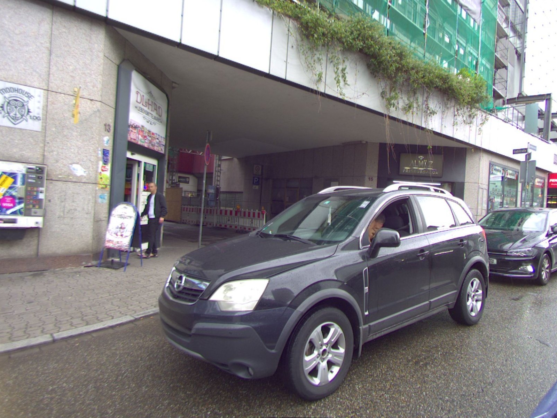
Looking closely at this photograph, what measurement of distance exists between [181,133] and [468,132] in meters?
13.4

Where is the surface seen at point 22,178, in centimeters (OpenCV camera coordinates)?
(-416, -49, 586)

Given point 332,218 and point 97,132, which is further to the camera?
point 97,132

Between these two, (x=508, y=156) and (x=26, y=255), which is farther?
(x=508, y=156)

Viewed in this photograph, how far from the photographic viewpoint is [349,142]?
16.6 metres

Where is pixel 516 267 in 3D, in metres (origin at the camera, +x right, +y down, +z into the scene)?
(4.45, 1.05, 6.23)

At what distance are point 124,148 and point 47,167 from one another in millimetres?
1536

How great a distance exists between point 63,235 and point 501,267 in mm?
8144

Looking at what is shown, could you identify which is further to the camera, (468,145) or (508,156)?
(508,156)

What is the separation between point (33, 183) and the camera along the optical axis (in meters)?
5.93

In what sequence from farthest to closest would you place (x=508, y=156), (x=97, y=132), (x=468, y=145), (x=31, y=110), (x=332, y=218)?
(x=508, y=156) > (x=468, y=145) > (x=97, y=132) > (x=31, y=110) > (x=332, y=218)

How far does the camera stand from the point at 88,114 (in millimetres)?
6562

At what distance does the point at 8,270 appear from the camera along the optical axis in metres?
5.99

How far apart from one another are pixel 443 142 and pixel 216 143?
1187 cm

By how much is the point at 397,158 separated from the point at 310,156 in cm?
484

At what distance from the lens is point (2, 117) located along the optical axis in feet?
19.4

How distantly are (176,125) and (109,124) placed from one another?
9.29 m

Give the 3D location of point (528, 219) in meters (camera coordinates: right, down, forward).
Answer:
(6.52, 0.26, 8.70)

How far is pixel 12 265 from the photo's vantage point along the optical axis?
603 centimetres

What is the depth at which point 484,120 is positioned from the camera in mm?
14707

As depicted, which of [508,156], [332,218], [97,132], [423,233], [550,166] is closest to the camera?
[423,233]

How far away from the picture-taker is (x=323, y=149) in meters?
17.9

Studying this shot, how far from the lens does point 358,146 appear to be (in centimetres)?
1623
